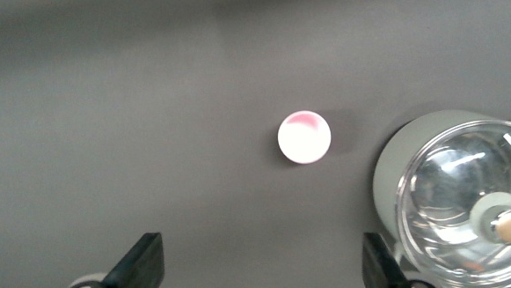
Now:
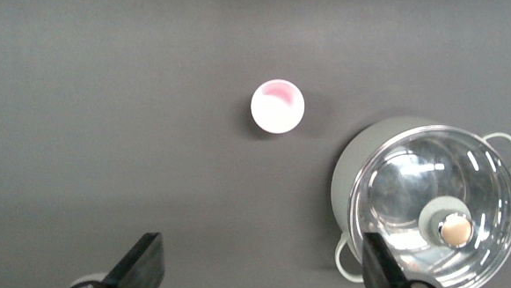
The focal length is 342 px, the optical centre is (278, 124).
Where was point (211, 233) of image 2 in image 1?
[269, 264]
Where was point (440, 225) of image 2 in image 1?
[492, 224]
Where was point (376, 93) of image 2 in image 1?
[398, 95]
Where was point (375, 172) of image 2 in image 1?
[416, 174]
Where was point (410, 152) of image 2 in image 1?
[447, 147]
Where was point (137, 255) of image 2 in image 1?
on the gripper
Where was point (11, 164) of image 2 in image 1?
[74, 240]
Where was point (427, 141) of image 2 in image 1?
[463, 135]
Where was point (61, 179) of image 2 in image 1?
[120, 244]
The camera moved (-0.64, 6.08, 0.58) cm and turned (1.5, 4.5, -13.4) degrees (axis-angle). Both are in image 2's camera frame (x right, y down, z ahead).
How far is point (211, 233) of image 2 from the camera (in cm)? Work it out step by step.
Same point in image 1: (269, 264)
Lens distortion: small
Corrected for the turn = (269, 264) rotated by (-1.5, -4.5, 13.4) degrees = (208, 267)
Shift in y = 267 - 233 = 34 px
Pixels from centre = 267 - 124 = 143 px
Depth = (focal length · move down - pixels from centre · move ahead) / shift = (342 · 6.08 - 143 · 0.58) / 34 = (2079.36 - 82.94) / 34 = 1996.42 / 34 = 58.7 cm
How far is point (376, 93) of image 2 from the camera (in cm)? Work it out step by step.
Same point in image 1: (398, 95)
Lens distortion: small
Corrected for the turn = (398, 95) rotated by (-1.5, -4.5, 13.4) degrees = (371, 129)
Shift in y = 129 - 93 = 36 px
Pixels from centre = 129 - 124 = 5 px
Depth = (focal length · move down - pixels from centre · move ahead) / shift = (342 · 6.08 - 5 · 0.58) / 36 = (2079.36 - 2.9) / 36 = 2076.46 / 36 = 57.7 cm
